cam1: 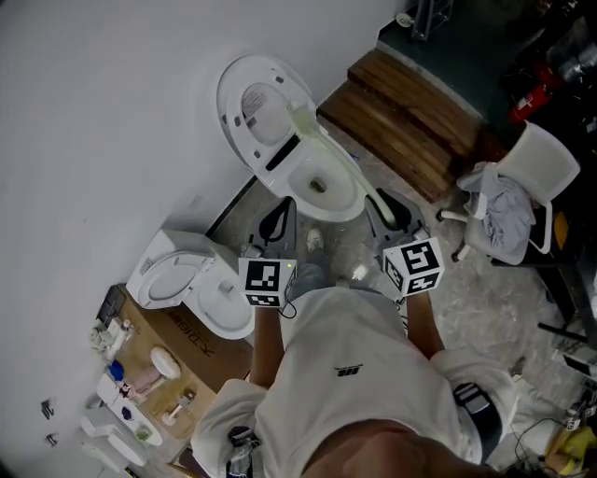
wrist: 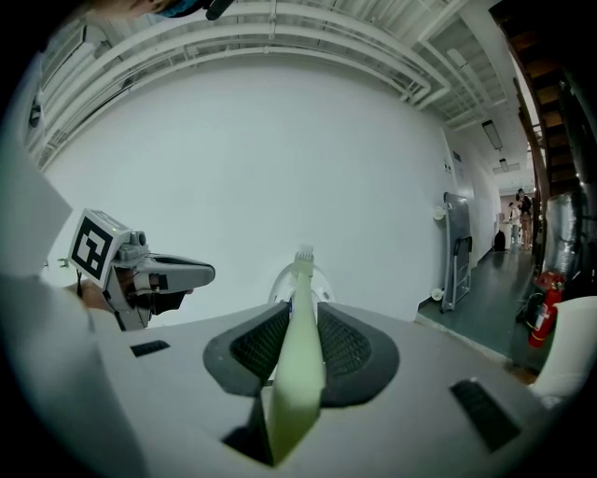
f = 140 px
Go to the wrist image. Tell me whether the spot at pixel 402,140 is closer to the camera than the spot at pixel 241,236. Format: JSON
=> {"answer": false}
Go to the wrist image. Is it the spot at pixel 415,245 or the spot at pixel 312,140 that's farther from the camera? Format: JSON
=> {"answer": "spot at pixel 415,245"}
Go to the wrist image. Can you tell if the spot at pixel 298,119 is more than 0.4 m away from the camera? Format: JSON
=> {"answer": true}
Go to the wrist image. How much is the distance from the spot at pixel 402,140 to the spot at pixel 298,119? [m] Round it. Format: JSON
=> {"answer_m": 0.95}
